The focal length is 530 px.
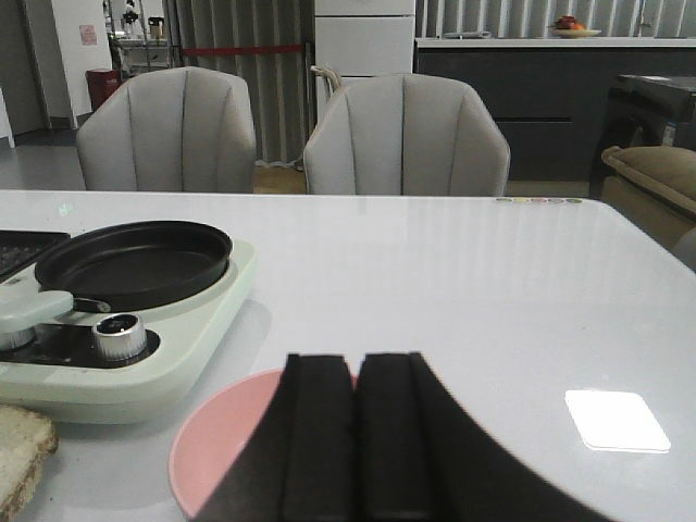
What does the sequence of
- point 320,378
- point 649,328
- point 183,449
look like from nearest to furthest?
1. point 320,378
2. point 183,449
3. point 649,328

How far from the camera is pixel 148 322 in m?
0.403

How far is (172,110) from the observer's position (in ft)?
4.209

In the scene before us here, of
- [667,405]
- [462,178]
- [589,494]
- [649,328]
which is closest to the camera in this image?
[589,494]

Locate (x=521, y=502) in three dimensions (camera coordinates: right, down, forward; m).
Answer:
(0.021, 0.032, 0.068)

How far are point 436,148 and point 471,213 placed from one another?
14.76 inches

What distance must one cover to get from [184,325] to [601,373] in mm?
338

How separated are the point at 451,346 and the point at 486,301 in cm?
10.1

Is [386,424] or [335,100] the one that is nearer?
[386,424]

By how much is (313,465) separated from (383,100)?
1.180m

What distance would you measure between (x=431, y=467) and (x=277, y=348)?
40.9 cm

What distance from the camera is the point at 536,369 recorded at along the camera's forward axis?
449mm

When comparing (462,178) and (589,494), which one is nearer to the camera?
(589,494)

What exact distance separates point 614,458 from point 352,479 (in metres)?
0.343

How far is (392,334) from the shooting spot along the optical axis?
49.9cm

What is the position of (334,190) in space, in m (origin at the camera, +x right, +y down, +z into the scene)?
(-0.040, -0.130, 1.179)

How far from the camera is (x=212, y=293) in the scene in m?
0.440

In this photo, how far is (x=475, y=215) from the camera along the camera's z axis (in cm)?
83.4

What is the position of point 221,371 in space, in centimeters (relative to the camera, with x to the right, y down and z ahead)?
(-10.9, 10.1, 44.3)

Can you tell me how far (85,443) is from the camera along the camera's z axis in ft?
1.218

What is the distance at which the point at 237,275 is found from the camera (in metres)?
0.474

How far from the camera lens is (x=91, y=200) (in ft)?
2.978

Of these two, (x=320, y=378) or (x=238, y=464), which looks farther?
(x=320, y=378)
